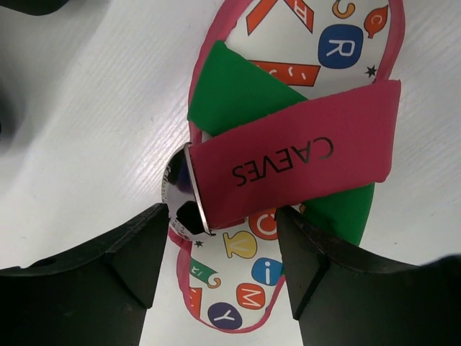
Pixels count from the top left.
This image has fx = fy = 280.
Give the depth of the flip-flop at (288, 162) relative to the camera. Measure in inches. A rough figure will do. Return JSON.
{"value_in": 5}
How far left or right of the fingertips is the flip-flop at (288, 162)? Measure in inches. A rough figure will do. Return JSON. Use signs: + is left.
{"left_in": -1}
